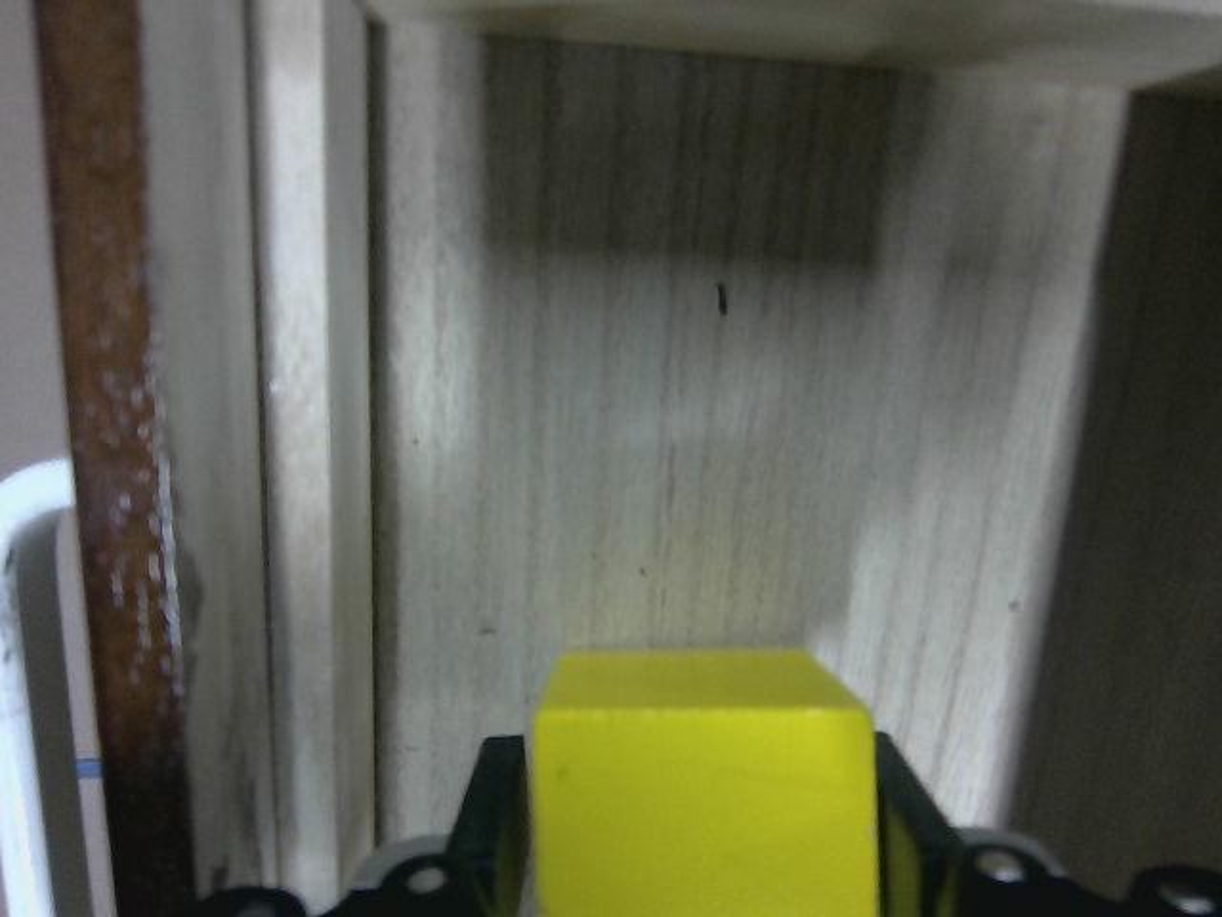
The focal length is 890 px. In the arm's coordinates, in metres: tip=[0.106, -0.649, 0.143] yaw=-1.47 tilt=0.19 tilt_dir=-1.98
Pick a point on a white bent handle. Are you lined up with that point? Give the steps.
White bent handle: at (41, 797)
Going straight down, the gripper lands at: (684, 779)
Gap right in the picture ≈ -0.104 m
Gap up in the picture ≈ 0.012 m (measured parallel to the ground, though from here the point appears below the landing spot)
Picture right, in the arm's axes = (cos(yaw), sin(yaw)) = (cos(-1.47), sin(-1.47)) = (0.101, -0.995)
Picture up, in the arm's axes = (-sin(yaw), cos(yaw)) = (0.995, 0.101)
Move = gap right × picture right + gap up × picture up = -0.104 × (0.101, -0.995) + 0.012 × (0.995, 0.101) = (0.001, 0.105) m
New position = tip + move = (0.106, -0.649) + (0.001, 0.105) = (0.107, -0.544) m
Length of the move = √(0.001² + 0.105²) = 0.105 m
Lined up (within 0.02 m)? 0.105 ≥ 0.02, so no
